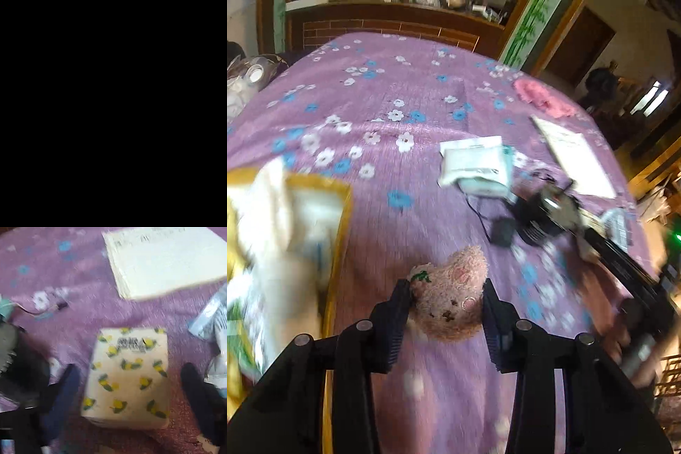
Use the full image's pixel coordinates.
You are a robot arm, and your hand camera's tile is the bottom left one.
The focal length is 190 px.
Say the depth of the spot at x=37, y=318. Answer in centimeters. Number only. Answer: 19.7
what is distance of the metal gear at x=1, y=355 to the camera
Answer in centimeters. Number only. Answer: 11.0
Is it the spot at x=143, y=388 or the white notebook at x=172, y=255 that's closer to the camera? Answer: spot at x=143, y=388
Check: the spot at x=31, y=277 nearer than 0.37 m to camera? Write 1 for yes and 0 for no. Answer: 1
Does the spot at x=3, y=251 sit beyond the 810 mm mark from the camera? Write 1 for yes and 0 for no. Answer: 0
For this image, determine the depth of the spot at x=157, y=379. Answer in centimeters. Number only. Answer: 10.6
